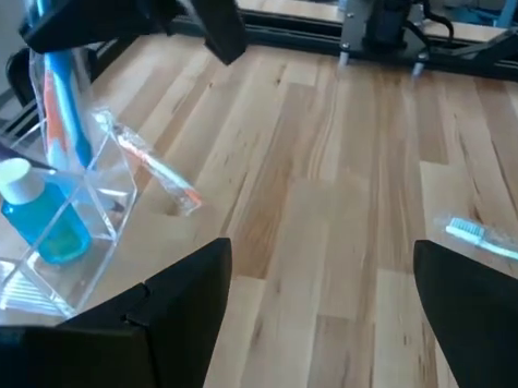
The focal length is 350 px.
**Question:** How far does the hand have to reach forward to get level with the small blue bottle near x=40, y=213? Reply in plain English.
**Answer:** That'd be 0.120 meters.

**Question:** How far to the side of the end effector does the small blue bottle near x=40, y=213 lie? Reply in plain English.
**Answer:** From here, 0.178 meters to the left.

